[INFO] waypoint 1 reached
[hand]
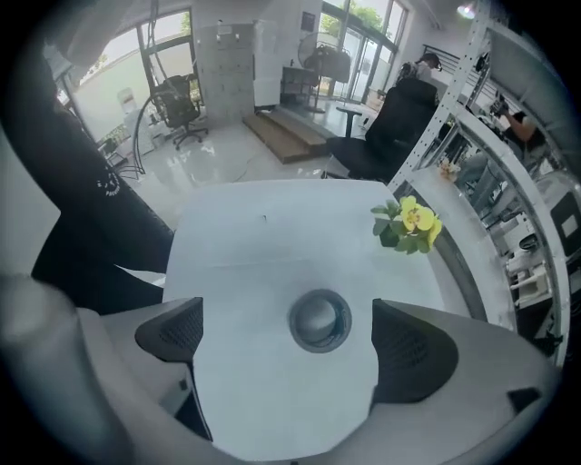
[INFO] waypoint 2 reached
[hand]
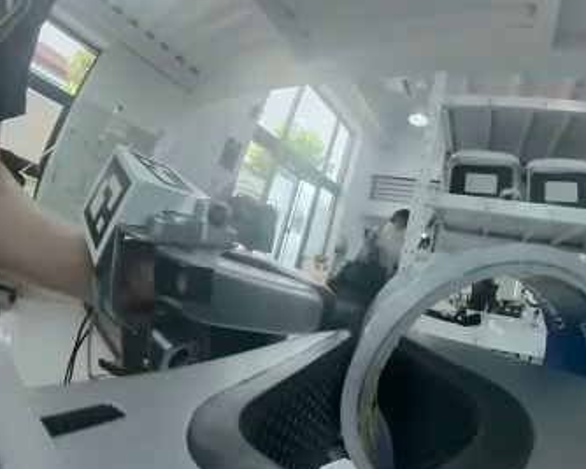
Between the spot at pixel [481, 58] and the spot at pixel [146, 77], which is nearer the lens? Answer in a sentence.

The spot at pixel [481, 58] is the nearer one.

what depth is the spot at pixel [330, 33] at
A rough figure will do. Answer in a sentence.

It's 185 cm away.

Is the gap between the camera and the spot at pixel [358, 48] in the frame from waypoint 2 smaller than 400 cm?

Yes

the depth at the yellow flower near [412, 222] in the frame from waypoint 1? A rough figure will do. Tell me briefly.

Depth: 15 cm.

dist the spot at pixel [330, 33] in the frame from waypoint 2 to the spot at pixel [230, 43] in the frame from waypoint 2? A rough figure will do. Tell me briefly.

roughly 113 cm

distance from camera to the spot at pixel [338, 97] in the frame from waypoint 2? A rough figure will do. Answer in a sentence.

The spot at pixel [338, 97] in the frame from waypoint 2 sits about 519 cm away.

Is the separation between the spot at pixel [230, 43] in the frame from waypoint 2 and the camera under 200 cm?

No

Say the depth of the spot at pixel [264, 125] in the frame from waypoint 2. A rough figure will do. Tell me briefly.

Close to 450 cm.

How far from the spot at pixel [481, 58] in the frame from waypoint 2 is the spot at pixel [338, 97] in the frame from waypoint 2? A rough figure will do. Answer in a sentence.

I get 434 cm.

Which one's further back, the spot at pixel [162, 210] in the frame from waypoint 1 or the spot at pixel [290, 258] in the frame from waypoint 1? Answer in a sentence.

The spot at pixel [162, 210] in the frame from waypoint 1 is more distant.

